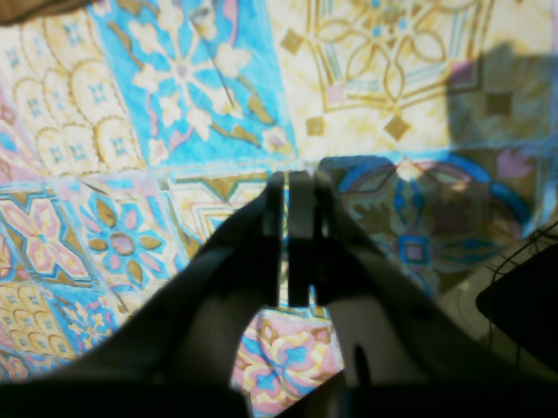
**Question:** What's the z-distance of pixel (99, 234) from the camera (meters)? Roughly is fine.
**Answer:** 0.23

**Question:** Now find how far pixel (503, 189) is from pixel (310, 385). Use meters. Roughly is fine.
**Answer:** 0.16

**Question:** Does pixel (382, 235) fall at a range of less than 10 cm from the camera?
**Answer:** nope

